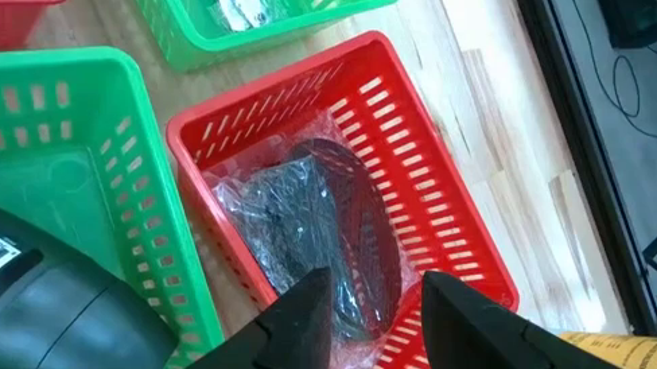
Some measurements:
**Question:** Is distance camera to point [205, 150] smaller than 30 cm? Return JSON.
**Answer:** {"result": true}

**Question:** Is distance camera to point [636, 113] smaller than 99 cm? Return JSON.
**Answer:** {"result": false}

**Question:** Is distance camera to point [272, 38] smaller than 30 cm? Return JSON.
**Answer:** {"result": true}

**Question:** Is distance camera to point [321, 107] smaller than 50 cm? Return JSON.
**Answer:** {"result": true}

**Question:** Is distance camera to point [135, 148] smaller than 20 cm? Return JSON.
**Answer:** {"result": true}

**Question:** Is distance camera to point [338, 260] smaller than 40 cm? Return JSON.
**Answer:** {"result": true}

